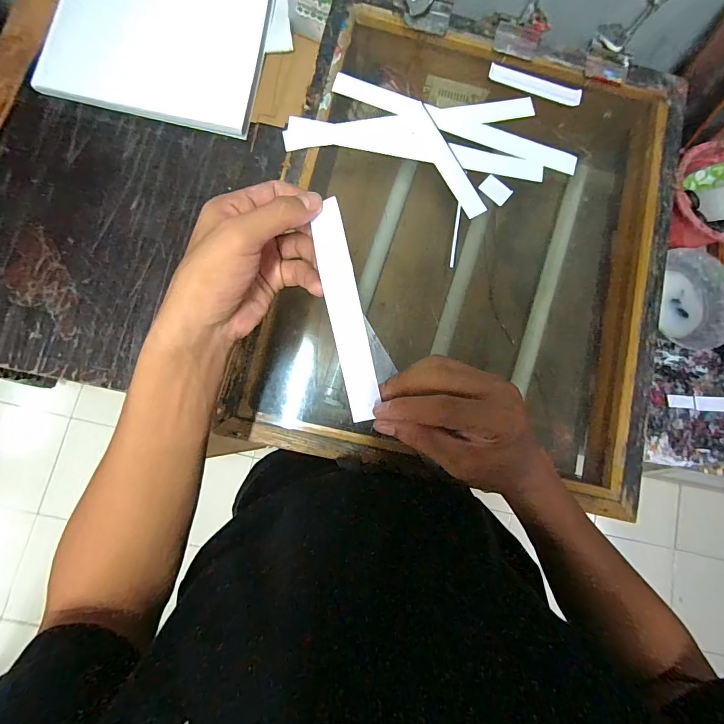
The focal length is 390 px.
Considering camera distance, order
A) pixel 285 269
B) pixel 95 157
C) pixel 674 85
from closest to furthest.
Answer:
pixel 285 269 → pixel 674 85 → pixel 95 157

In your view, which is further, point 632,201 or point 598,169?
point 598,169

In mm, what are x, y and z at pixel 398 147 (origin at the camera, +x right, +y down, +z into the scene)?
(47, -275, 472)

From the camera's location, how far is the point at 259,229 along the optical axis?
0.234m

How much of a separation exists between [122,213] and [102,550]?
20.38 inches

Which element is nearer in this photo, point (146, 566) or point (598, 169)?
point (146, 566)

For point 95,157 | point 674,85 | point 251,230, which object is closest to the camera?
point 251,230

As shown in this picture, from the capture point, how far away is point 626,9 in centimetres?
51.9

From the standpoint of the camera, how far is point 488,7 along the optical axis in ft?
1.842

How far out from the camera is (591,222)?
608 millimetres

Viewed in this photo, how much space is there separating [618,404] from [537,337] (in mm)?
132

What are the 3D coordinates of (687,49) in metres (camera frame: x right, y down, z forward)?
(0.489, -0.471, 0.539)

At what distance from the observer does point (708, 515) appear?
140.8 centimetres

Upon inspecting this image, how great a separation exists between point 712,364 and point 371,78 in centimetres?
72.2

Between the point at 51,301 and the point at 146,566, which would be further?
the point at 51,301

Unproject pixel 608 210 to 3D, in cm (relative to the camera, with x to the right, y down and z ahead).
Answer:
(40.1, -25.0, 60.6)

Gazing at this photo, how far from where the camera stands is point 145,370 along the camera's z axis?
0.817ft

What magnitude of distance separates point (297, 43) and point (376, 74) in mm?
173

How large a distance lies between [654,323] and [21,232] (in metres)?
0.900

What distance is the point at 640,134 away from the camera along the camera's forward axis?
0.533 metres

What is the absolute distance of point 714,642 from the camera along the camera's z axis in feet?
4.553

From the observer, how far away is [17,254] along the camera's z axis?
574 millimetres

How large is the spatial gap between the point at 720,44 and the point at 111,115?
2.992 ft
